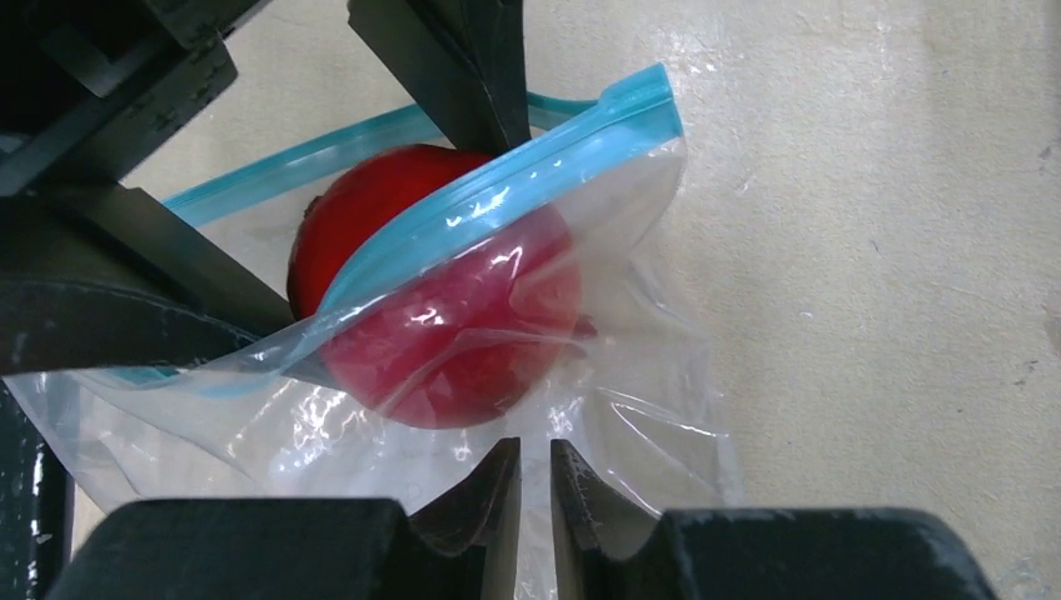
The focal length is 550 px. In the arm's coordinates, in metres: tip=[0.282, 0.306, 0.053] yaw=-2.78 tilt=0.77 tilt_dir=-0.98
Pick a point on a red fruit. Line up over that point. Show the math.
Red fruit: pixel (443, 355)
Spot straight below the gripper: (562, 407)
Gap right in the picture ≈ -0.013 m
Gap up in the picture ≈ 0.025 m
Picture right, in the arm's axes = (cos(yaw), sin(yaw)) = (cos(-2.78), sin(-2.78)) = (-0.935, -0.354)
Picture up, in the arm's axes = (-sin(yaw), cos(yaw)) = (0.354, -0.935)
Move = gap right × picture right + gap up × picture up = -0.013 × (-0.935, -0.354) + 0.025 × (0.354, -0.935) = (0.021, -0.019) m
New position = tip + move = (0.282, 0.306) + (0.021, -0.019) = (0.303, 0.287) m
Length of the move = √(0.021² + (-0.019)²) = 0.028 m
Lined up to begin with (within 0.02 m)? 0.028 ≥ 0.02, so no
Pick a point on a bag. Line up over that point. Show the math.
Bag: pixel (628, 346)
Spot straight below the gripper: (562, 407)
Gap right in the picture ≈ 0.024 m
Gap up in the picture ≈ 0.022 m
Picture right, in the arm's axes = (cos(yaw), sin(yaw)) = (cos(-2.78), sin(-2.78)) = (-0.935, -0.354)
Picture up, in the arm's axes = (-sin(yaw), cos(yaw)) = (0.354, -0.935)
Move = gap right × picture right + gap up × picture up = 0.024 × (-0.935, -0.354) + 0.022 × (0.354, -0.935) = (-0.015, -0.029) m
New position = tip + move = (0.282, 0.306) + (-0.015, -0.029) = (0.267, 0.277) m
Length of the move = √((-0.015)² + (-0.029)²) = 0.033 m
Lined up to begin with (within 0.02 m)? 0.033 ≥ 0.02, so no
